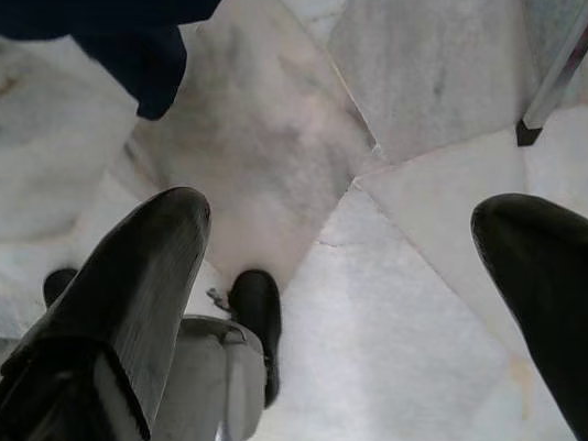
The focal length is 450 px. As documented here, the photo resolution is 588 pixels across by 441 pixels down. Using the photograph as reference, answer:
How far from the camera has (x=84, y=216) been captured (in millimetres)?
604

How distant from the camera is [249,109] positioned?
615 millimetres

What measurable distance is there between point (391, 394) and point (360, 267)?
7.30 inches

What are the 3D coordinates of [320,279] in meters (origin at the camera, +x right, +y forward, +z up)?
(0.037, 0.622, -0.083)

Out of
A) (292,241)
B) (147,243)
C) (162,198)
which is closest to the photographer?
(147,243)

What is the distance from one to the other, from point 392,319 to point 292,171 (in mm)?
251

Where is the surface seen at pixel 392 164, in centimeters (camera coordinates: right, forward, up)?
(13.7, 62.3, 7.9)

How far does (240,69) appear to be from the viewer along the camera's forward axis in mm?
614

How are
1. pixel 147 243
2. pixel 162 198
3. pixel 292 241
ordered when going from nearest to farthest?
pixel 147 243
pixel 162 198
pixel 292 241

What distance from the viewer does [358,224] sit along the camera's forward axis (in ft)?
2.041

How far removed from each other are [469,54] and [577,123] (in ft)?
0.573

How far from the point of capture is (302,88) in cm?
61.9

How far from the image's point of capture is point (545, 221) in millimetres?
83

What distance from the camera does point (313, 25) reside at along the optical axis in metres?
0.619

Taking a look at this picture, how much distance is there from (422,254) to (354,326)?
13.8 cm

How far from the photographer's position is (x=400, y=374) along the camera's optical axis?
0.629 m

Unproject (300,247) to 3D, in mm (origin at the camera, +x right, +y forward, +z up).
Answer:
(8, 620, -38)

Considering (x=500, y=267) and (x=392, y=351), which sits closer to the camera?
(x=500, y=267)

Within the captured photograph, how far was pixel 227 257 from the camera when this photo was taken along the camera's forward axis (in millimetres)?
616

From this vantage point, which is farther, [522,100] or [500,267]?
[522,100]

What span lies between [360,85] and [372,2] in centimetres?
11.7

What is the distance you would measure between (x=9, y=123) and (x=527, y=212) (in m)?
0.684

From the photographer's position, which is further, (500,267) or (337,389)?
(337,389)
